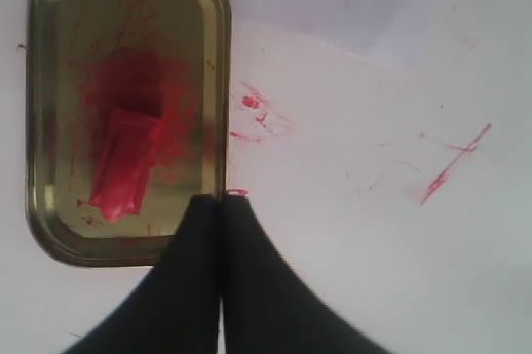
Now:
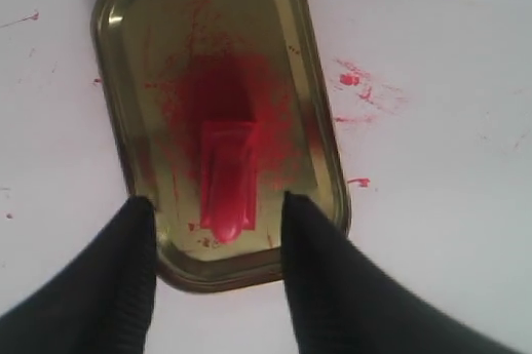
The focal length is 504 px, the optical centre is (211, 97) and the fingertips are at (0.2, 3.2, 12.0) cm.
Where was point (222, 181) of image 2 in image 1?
[119, 166]
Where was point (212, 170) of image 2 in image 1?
[111, 155]
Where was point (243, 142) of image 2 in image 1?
[146, 135]
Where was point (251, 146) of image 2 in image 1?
[152, 140]
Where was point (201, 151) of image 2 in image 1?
[106, 135]
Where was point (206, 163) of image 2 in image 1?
[108, 147]
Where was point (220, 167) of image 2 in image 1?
[119, 153]
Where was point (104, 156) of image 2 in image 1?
[10, 120]
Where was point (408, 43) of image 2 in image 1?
[304, 82]
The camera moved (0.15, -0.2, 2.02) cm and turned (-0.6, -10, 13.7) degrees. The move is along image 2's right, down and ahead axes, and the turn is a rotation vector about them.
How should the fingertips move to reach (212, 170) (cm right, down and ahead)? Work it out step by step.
Match in image 1: (111, 155)
Lens distortion: small, but the point shifts too little to triangulate reliably
Depth ≈ 18.9 cm
Right of the camera = (x - centre x) * depth / focal length = (212 - 211) * 18.9 / 504 = 0.0 cm
Down from the camera = (y - centre y) * depth / focal length = (170 - 97) * 18.9 / 504 = 2.7 cm
Offset = (right, down, depth) - fingertips = (0.0, 2.7, 18.9) - (0.2, 3.2, 12.0) = (-0.2, -0.5, 6.9) cm
Between the fingers? no
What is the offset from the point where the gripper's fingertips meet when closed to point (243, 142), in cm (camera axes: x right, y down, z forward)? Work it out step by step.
Match in image 1: (146, 135)
Lens distortion: small, but the point shifts too little to triangulate reliably
Depth ≈ 19.2 cm
Right of the camera = (x - centre x) * depth / focal length = (243 - 211) * 19.2 / 504 = 1.2 cm
Down from the camera = (y - centre y) * depth / focal length = (142 - 97) * 19.2 / 504 = 1.7 cm
Offset = (right, down, depth) - fingertips = (1.2, 1.7, 19.2) - (0.2, 3.2, 12.0) = (1.0, -1.5, 7.2) cm
Between the fingers? no
